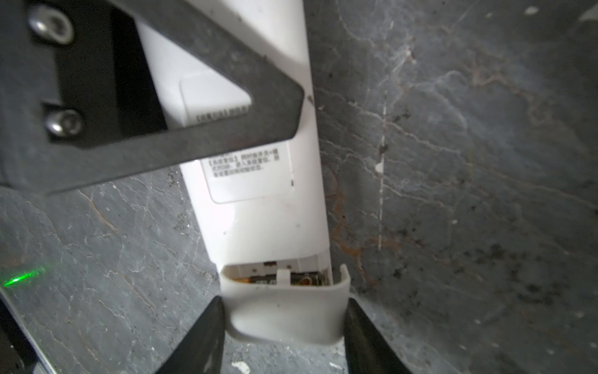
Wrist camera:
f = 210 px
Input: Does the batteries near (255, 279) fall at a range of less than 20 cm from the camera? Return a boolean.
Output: true
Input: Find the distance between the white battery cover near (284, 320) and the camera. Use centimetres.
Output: 8.3
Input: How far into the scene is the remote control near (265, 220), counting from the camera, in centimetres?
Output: 8.0
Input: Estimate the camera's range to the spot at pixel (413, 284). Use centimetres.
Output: 9.5
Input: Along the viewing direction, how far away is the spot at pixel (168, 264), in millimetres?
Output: 144
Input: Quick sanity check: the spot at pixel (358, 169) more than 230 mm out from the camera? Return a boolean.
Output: false
